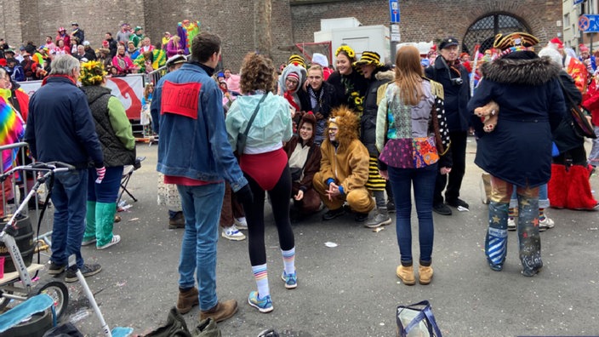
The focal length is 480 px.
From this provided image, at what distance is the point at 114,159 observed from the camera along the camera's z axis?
5.17 meters

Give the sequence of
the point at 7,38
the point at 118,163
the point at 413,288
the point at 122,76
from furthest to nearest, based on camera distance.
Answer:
1. the point at 7,38
2. the point at 122,76
3. the point at 118,163
4. the point at 413,288

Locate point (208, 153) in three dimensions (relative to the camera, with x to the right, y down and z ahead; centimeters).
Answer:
(-63, -10, 333)

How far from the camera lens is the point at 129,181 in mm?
8672

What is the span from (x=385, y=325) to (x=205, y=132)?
6.19ft

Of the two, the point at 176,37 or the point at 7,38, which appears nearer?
the point at 176,37

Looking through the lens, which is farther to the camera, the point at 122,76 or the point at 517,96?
the point at 122,76

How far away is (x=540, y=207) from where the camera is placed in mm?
5418

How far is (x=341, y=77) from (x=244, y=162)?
2.82 meters

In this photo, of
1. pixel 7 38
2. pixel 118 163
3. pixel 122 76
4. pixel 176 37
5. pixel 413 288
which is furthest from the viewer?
pixel 7 38

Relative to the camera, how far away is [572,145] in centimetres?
562

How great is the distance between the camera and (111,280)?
4.45m

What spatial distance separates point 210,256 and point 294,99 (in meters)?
2.89

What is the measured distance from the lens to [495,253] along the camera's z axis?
14.1 ft

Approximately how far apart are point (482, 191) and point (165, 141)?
462 centimetres

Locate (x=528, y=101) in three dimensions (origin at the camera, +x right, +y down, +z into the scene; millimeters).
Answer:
(1949, -568, 4043)

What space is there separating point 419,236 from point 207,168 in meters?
1.92

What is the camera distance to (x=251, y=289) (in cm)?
410

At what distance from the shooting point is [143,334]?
3064 mm

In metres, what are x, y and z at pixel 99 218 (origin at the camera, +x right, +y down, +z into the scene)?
(-2.18, 0.54, 5.19)

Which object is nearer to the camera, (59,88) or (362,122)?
(59,88)

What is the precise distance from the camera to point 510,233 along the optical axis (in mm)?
5285

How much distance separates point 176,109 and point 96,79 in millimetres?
2387
